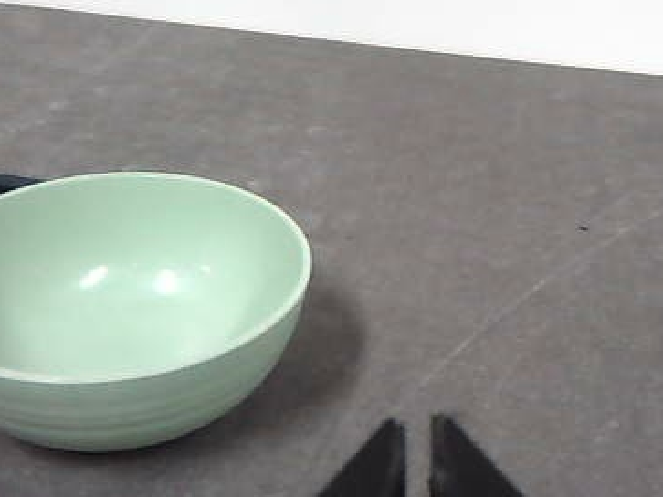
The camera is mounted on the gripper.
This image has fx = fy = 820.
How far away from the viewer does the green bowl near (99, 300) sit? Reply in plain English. 36.8cm, roughly.
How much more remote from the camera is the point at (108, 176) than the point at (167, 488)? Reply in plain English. By about 7.6cm.
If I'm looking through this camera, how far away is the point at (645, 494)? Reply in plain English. Close to 28.6cm.
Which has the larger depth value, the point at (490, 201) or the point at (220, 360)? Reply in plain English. The point at (490, 201) is deeper.
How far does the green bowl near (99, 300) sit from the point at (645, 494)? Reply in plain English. Estimated: 23.5cm.
